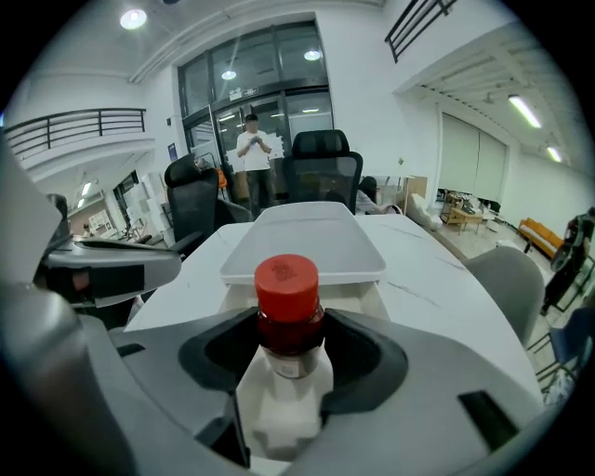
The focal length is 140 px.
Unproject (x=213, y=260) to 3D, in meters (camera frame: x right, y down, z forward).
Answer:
(-0.205, 0.049, 0.324)

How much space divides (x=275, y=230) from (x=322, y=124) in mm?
3040

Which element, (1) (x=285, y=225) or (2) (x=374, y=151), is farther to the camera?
(2) (x=374, y=151)

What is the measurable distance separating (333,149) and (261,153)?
4.940 ft

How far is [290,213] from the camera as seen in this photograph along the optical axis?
0.294 metres

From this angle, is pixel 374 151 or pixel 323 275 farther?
pixel 374 151

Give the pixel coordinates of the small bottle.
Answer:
(288, 287)

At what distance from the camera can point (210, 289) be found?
240 millimetres

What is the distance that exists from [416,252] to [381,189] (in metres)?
2.509

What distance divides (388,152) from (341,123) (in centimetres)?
101.1

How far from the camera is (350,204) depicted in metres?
0.841

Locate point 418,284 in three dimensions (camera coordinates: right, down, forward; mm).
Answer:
(207, 73, 184)

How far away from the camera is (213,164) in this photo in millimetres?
2528

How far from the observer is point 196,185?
693mm

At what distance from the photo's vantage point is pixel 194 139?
2.556 meters

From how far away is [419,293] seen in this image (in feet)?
0.560

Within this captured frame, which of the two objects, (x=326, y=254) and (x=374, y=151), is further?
(x=374, y=151)

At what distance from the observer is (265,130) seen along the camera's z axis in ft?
7.784
